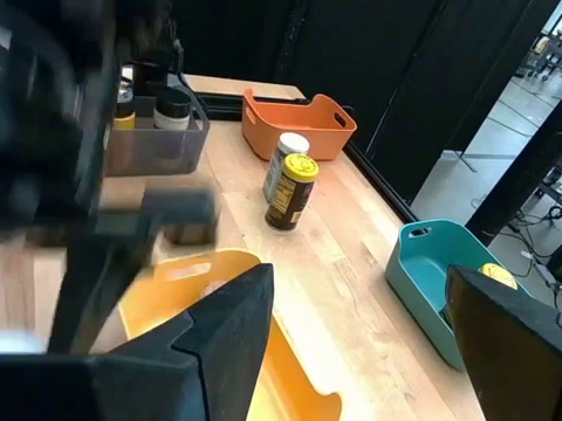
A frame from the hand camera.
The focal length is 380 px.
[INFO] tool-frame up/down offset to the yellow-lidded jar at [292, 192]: Down by 10.1 cm.
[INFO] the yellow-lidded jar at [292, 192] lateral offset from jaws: Left by 5.6 cm.
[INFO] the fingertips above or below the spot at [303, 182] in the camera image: Below.
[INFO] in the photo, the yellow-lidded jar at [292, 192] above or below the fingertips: Above.
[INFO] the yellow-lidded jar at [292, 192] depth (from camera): 51.8 cm.
